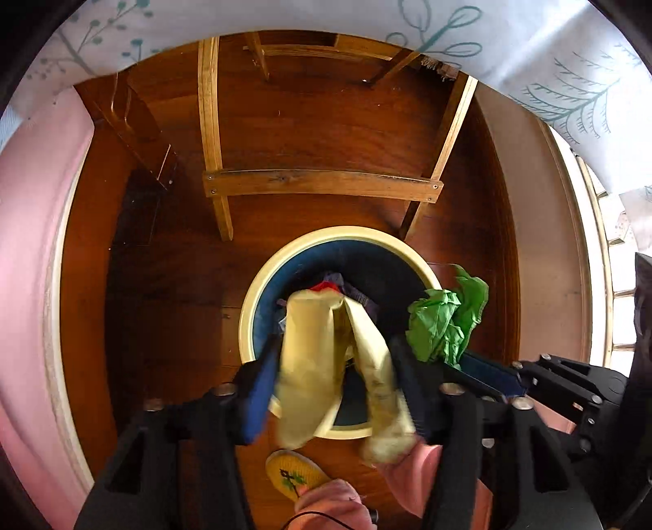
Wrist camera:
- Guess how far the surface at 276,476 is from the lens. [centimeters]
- That's 39.0 cm.
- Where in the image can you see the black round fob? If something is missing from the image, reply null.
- null
